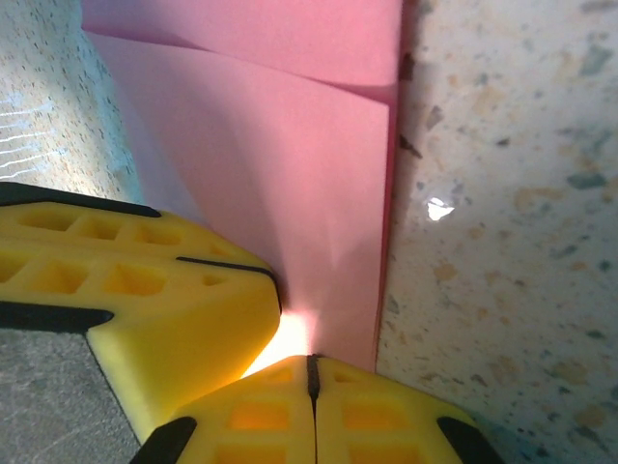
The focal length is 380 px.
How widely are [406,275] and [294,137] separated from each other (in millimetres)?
29

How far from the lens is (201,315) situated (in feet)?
0.228

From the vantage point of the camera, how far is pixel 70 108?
0.468 ft

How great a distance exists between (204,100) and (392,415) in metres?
0.069

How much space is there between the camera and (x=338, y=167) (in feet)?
0.187

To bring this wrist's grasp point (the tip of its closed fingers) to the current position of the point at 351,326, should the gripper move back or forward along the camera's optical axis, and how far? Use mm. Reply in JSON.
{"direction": "back", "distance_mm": 18}

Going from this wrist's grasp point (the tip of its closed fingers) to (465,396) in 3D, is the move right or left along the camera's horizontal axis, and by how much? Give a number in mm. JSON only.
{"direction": "right", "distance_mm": 25}

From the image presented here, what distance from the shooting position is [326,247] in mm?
68

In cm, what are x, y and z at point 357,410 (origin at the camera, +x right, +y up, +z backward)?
(0.9, -3.2, -6.9)

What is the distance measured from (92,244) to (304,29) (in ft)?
0.197

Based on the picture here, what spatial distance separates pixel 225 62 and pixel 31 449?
7.2 centimetres

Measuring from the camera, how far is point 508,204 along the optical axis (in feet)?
0.151

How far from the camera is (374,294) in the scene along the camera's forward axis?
6.7 cm

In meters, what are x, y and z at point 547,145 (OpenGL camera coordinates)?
(0.026, 0.010, -0.041)

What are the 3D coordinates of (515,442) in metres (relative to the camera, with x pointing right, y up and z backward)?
(0.033, -0.034, -0.061)

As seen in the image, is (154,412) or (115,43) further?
(115,43)

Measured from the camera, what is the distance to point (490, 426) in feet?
0.207

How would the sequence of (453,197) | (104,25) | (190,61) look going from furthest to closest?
(104,25)
(190,61)
(453,197)

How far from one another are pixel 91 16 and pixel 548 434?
0.133 metres

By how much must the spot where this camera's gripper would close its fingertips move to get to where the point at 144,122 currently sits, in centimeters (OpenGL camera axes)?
(-4.5, 6.4, -0.6)

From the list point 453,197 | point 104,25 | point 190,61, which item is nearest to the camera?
point 453,197

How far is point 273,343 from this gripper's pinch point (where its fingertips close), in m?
0.017

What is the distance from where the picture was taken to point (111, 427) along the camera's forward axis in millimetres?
64

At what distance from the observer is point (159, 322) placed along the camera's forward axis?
0.205 ft

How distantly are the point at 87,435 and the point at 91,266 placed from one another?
0.096 ft

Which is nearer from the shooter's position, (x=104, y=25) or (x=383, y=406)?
(x=383, y=406)
